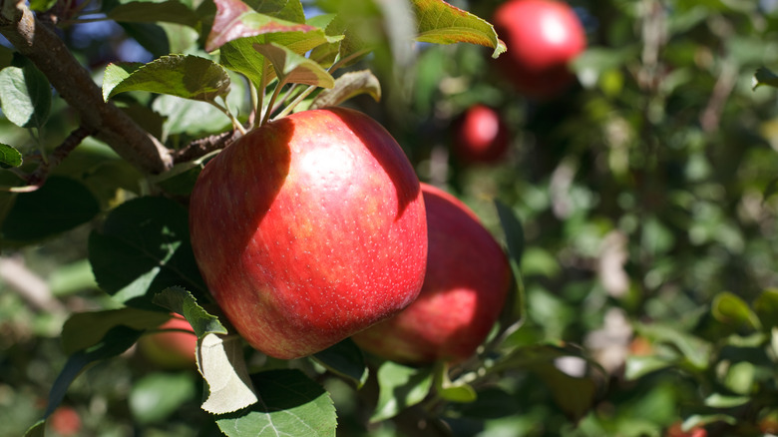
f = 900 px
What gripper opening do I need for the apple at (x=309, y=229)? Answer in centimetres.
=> Measured across, the apple at (x=309, y=229) comes to 8.0cm.
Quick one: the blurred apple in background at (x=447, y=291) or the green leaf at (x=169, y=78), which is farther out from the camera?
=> When the green leaf at (x=169, y=78) and the blurred apple in background at (x=447, y=291) are compared by camera distance, the farther is the blurred apple in background.
